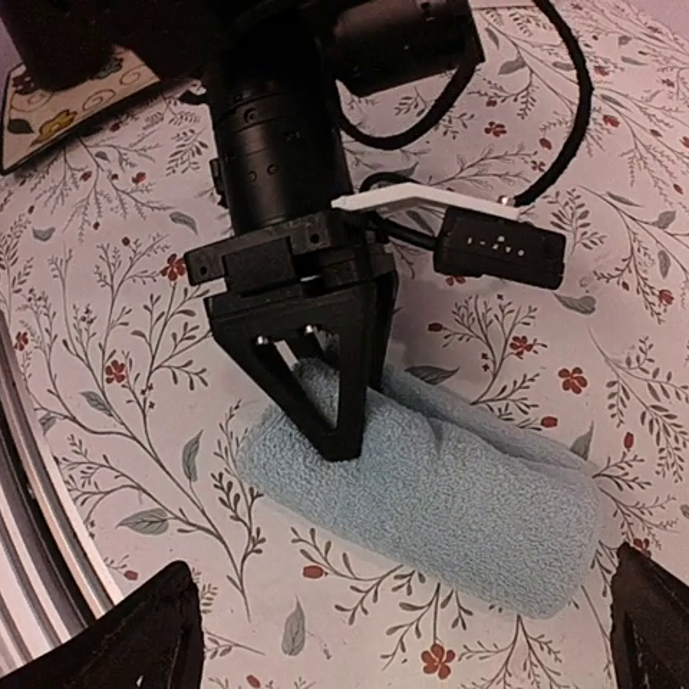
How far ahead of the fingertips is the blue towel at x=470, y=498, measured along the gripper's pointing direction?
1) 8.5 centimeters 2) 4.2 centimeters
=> 1
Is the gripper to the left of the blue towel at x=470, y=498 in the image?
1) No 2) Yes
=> 2
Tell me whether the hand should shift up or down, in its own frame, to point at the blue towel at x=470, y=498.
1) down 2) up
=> 1
